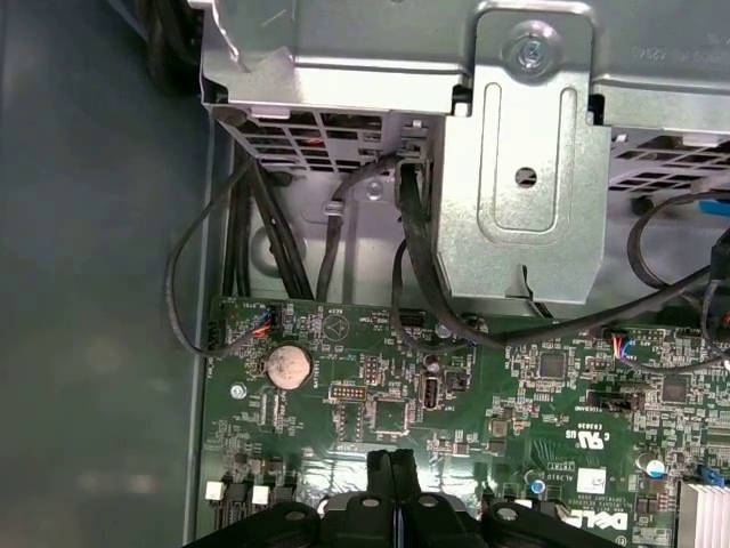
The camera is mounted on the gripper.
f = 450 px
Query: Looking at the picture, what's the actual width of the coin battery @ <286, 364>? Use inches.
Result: Approximately 0.8 in
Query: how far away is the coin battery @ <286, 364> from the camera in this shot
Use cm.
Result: Approximately 20.8 cm
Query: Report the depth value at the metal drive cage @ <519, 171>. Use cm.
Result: Approximately 13.1 cm
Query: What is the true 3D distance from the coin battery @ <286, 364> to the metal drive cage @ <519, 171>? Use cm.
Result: Approximately 13.2 cm
